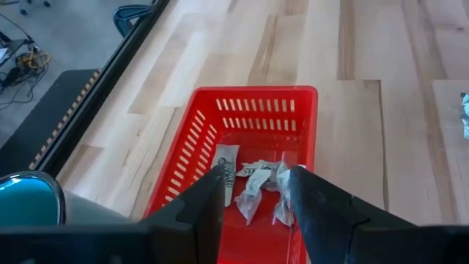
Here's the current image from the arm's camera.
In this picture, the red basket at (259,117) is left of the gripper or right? right
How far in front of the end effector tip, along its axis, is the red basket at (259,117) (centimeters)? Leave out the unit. 12.6
